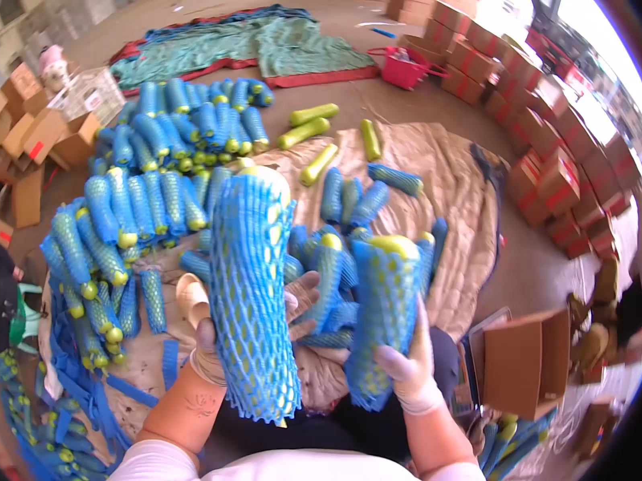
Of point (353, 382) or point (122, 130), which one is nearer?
point (353, 382)

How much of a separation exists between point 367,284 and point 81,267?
2.331 ft

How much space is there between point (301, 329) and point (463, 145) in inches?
49.47

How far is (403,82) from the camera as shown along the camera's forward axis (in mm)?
1111

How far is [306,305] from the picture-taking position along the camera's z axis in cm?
29.8

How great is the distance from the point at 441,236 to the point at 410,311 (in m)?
0.637

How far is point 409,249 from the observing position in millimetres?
261

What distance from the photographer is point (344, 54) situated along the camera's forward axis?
123.9 cm

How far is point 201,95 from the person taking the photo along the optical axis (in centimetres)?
85.1

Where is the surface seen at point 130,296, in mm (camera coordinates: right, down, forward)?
(-631, 200, 632)

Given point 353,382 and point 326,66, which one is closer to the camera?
point 353,382

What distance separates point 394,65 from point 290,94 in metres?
0.614

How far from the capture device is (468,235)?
80.7cm

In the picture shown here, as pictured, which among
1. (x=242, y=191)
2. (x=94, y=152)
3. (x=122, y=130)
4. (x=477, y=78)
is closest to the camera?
(x=242, y=191)

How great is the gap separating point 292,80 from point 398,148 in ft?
2.170

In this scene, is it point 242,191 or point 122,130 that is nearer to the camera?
point 242,191

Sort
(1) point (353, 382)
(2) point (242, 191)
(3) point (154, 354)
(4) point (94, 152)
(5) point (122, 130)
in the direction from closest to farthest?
1. (2) point (242, 191)
2. (1) point (353, 382)
3. (3) point (154, 354)
4. (5) point (122, 130)
5. (4) point (94, 152)

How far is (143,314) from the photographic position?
0.629 meters

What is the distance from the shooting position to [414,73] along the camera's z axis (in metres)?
1.058

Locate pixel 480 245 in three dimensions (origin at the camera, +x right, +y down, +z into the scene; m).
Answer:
(0.619, 0.026, 0.811)

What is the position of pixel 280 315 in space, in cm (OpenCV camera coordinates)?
(-3.4, 6.5, 20.4)

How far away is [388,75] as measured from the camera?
112.4cm

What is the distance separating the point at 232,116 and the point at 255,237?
2.983ft
